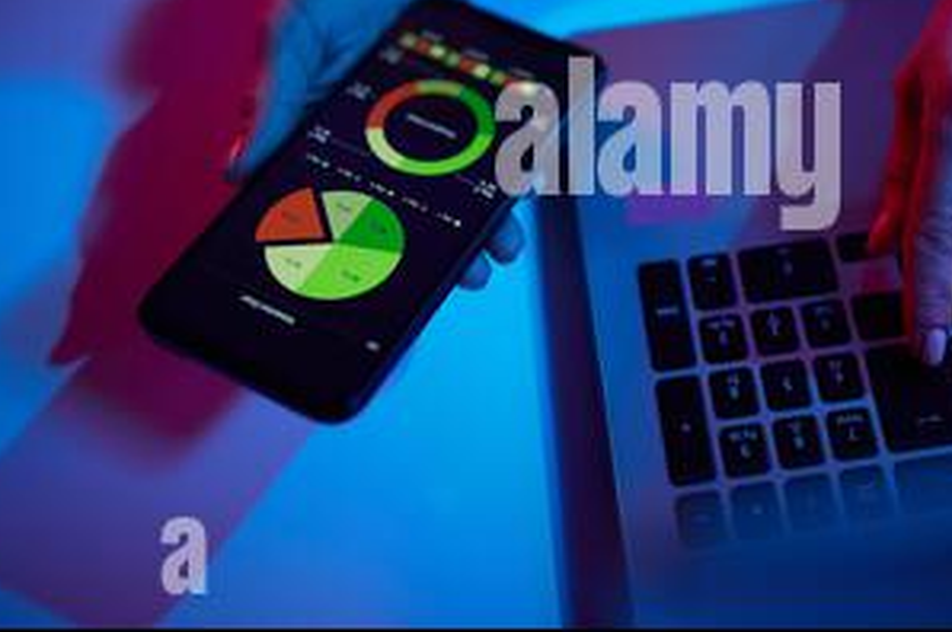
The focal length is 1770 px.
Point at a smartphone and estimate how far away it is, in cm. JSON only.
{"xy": [359, 215], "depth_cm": 56.0}
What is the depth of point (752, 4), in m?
0.63
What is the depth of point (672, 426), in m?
0.53
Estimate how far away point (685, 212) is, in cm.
56.9
